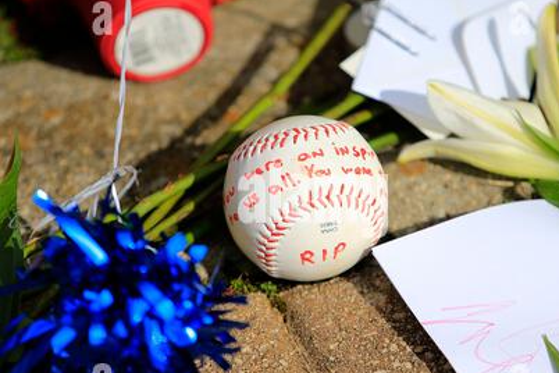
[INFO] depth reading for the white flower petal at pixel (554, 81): 60.1 cm
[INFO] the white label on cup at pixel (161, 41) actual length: 5.0 cm
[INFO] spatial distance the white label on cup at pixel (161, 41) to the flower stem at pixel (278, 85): 7.9 cm
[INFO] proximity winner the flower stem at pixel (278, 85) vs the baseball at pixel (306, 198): the baseball
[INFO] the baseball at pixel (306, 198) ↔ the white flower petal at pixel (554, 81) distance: 14.8 cm
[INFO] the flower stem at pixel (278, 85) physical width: 0.7 cm
